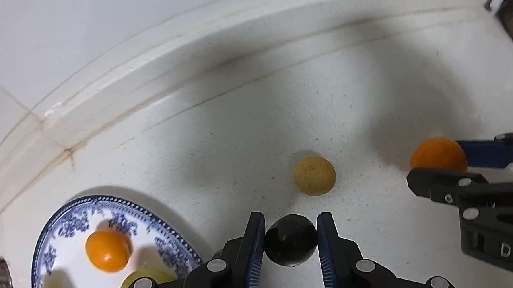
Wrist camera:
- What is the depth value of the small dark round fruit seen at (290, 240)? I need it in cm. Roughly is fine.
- roughly 11 cm
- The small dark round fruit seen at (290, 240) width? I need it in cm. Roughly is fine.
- roughly 3 cm
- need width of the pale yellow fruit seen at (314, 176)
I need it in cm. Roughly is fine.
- roughly 3 cm
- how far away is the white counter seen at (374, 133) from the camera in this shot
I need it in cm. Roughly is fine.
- roughly 20 cm
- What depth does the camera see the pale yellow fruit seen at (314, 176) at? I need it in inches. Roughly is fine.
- roughly 6 in
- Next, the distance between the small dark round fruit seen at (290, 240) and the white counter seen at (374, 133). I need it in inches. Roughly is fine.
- roughly 5 in
